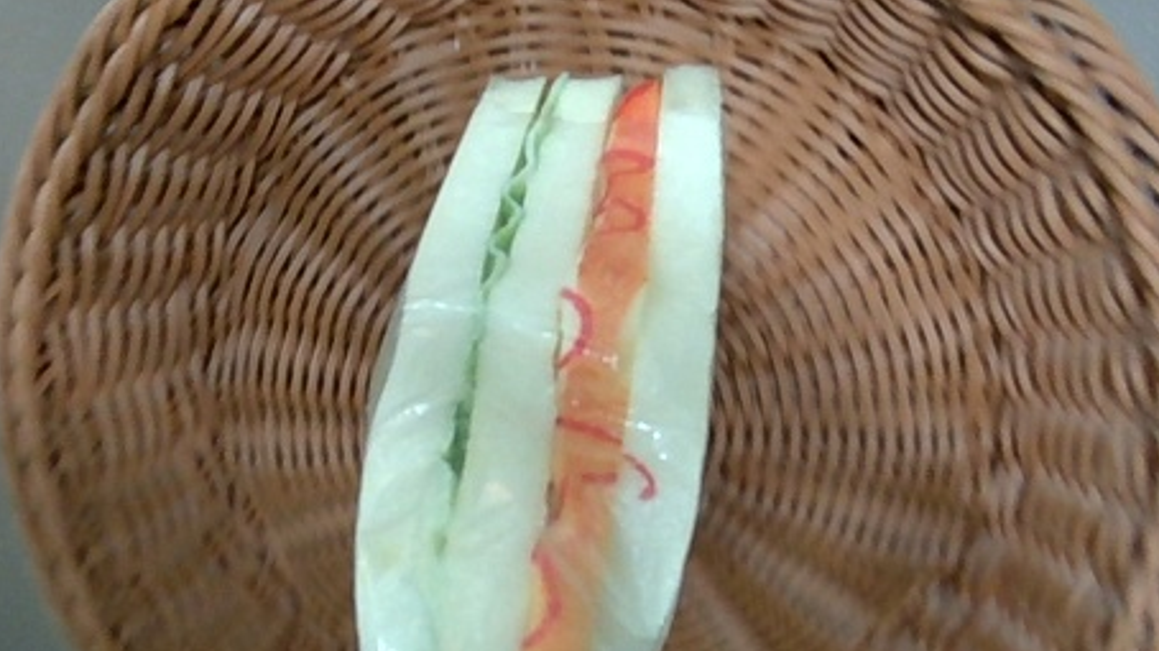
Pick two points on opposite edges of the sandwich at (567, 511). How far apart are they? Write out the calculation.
Real size ≈ 4.9 cm
Edges: (360, 482), (694, 530)
Size in pixels = √((694 - 360)² + (530 - 482)²) = 337 px
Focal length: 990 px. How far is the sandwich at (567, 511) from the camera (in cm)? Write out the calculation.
Distance from the camera = focal length · real size / size in pixels = 990 · 4.9 / 337 = 14.4 cm
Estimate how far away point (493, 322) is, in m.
0.158
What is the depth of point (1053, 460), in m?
0.244
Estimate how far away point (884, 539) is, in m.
0.269
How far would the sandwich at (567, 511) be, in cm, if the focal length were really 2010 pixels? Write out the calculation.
Distance from the camera = focal length · real size / size in pixels = 2010 · 4.9 / 337 = 29.2 cm
